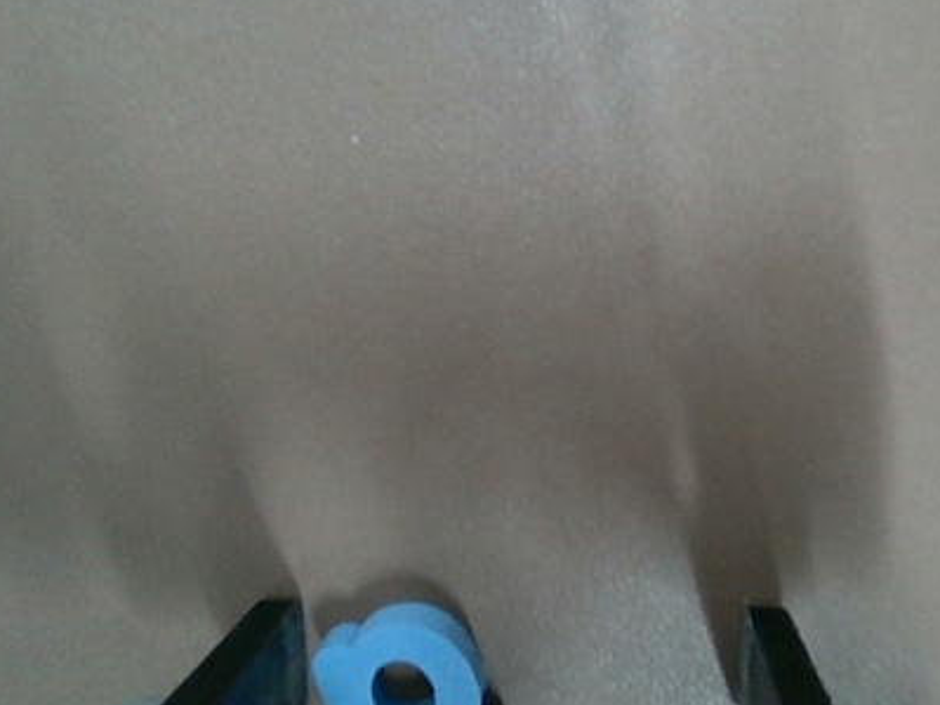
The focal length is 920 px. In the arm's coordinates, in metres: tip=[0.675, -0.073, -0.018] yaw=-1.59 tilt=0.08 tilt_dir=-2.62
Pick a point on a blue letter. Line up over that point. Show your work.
Blue letter: at (406, 696)
Going straight down, the gripper lands at: (524, 664)
Error right in the picture ≈ -0.019 m
Error up in the picture ≈ 0.003 m
Picture right, in the arm's axes = (cos(yaw), sin(yaw)) = (cos(-1.59), sin(-1.59)) = (-0.019, -1.000)
Picture up, in the arm's axes = (-sin(yaw), cos(yaw)) = (1.000, -0.019)
Move = error right * picture right + error up * picture up = -0.019 * (-0.019, -1.000) + 0.003 * (1.000, -0.019) = (0.003, 0.019) m
Target = tip + move = (0.675, -0.073) + (0.003, 0.019) = (0.678, -0.054) m
Length of the move = sqrt(0.003^2 + 0.019^2) = 0.019 m
Lined up already (within 0.02 m)? 0.019 < 0.02, so yes
